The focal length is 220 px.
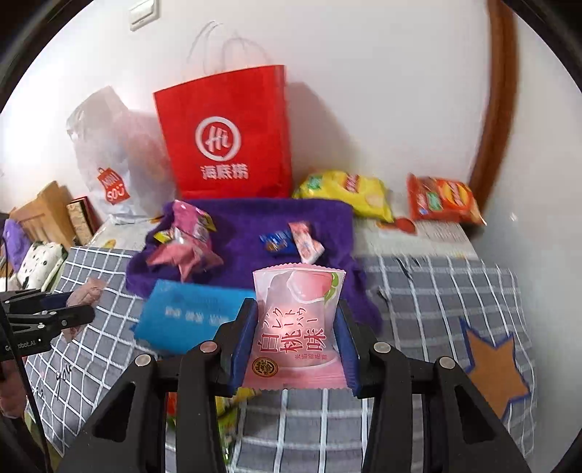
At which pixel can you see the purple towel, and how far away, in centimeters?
[247,233], 38.3 centimeters

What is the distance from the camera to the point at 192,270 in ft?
0.926

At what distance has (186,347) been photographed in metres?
0.185

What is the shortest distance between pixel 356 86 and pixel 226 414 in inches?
20.80

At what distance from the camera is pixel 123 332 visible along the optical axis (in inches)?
9.48

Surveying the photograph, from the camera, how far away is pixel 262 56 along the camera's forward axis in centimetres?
31.1

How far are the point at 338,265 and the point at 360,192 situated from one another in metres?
0.192

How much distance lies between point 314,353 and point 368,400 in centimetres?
16.5

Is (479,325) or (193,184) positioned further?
(193,184)

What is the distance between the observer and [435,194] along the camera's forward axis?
1.316ft

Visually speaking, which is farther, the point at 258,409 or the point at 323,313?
the point at 258,409

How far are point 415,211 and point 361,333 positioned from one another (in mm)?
403

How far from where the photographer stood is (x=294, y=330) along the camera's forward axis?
0.320 feet

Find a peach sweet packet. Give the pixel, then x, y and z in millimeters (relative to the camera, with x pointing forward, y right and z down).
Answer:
(297, 323), at (100, 1, 35)

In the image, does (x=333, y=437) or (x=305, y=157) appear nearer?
(x=333, y=437)

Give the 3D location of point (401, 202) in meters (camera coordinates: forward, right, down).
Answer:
(0.456, 0.238, -0.099)

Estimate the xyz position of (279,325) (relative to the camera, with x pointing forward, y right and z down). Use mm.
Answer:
(100, -8, 36)

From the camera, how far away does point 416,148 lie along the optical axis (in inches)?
16.41

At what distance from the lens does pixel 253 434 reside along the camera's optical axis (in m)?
0.166
